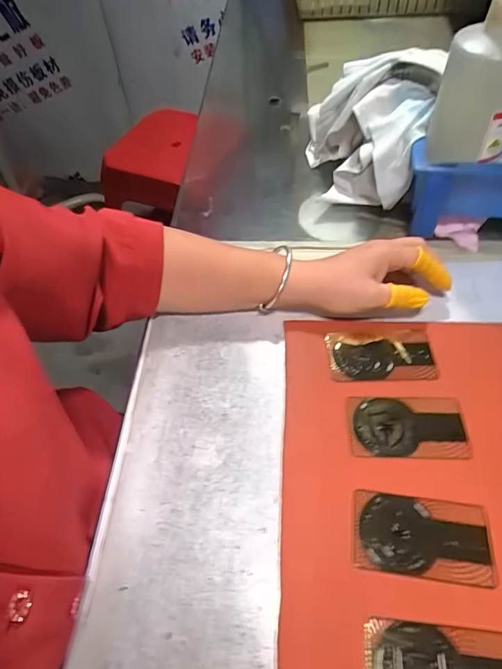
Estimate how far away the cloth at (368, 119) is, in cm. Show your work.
Opposite edges: (384, 52), (384, 209)
Actual size ≈ 17.5 cm
Apparent size = 209 − 52 = 157 px
Focal length ≈ 430 px
Distance = focal length × actual size / apparent size = 430 × 17.5 / 157 = 47.9 cm
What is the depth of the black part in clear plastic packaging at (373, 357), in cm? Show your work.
Opposite edges: (328, 357), (433, 357)
Actual size ≈ 8.8 cm
Apparent size = 433 − 328 = 105 px
Distance = focal length × actual size / apparent size = 430 × 8.8 / 105 = 36.0 cm
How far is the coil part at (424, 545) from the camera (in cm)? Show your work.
Opposite edges: (354, 529), (491, 549)
Actual size ≈ 9.0 cm
Apparent size = √((491 − 354)² + (549 − 529)²) = 138 px
Distance = focal length × actual size / apparent size = 430 × 9.0 / 138 = 28.0 cm
